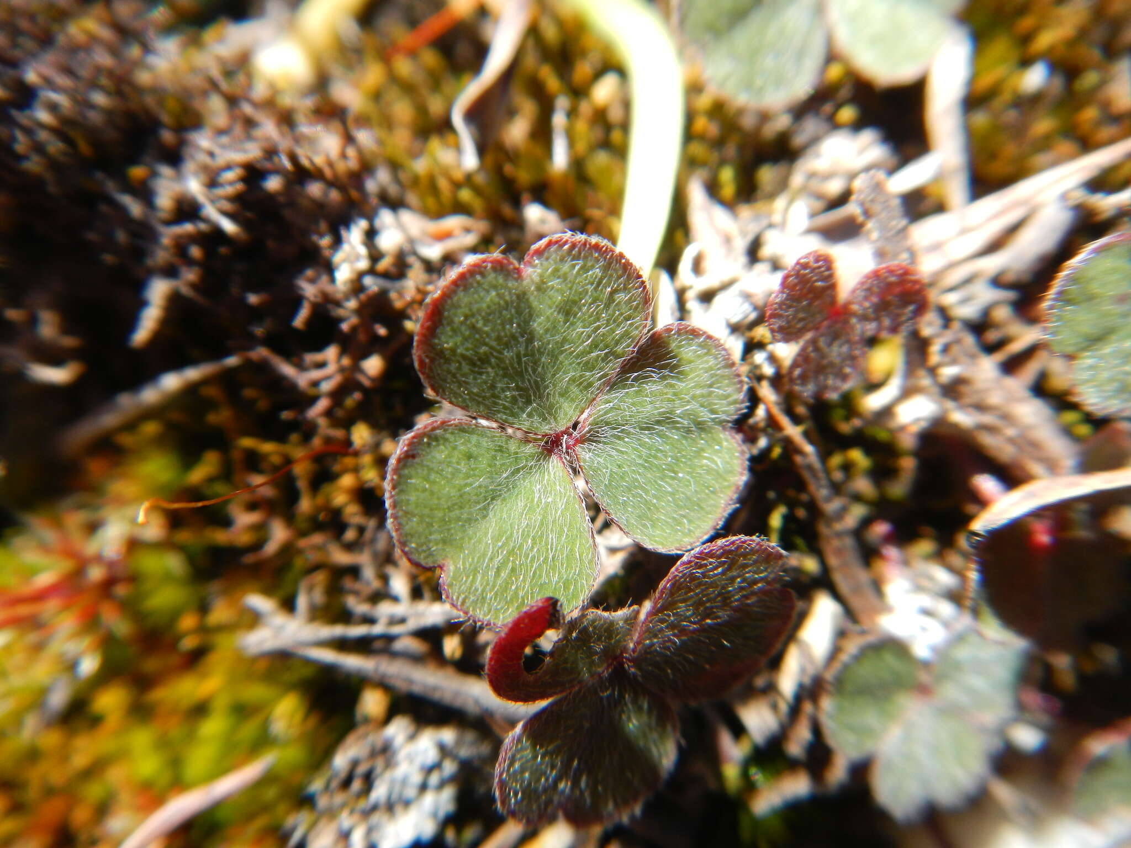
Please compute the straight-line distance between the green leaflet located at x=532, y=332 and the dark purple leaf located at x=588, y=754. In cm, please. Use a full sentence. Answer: The distance of the green leaflet located at x=532, y=332 from the dark purple leaf located at x=588, y=754 is about 2cm.
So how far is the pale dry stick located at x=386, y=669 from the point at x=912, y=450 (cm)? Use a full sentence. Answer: The Euclidean distance from the pale dry stick located at x=386, y=669 to the point at x=912, y=450 measures 3cm.
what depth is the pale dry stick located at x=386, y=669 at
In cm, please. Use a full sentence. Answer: The camera is separated from the pale dry stick located at x=386, y=669 by 4cm.
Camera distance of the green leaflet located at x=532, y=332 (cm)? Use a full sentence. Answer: The green leaflet located at x=532, y=332 lies at roughly 4cm from the camera.
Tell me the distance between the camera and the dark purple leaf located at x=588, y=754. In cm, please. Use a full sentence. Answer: Along the camera's viewing axis, the dark purple leaf located at x=588, y=754 is 4cm out.
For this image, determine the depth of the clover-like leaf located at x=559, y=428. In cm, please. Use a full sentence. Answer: Measured from the camera, the clover-like leaf located at x=559, y=428 is 4cm away.
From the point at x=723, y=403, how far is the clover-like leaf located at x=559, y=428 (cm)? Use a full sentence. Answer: The actual distance between the point at x=723, y=403 and the clover-like leaf located at x=559, y=428 is close to 1cm.
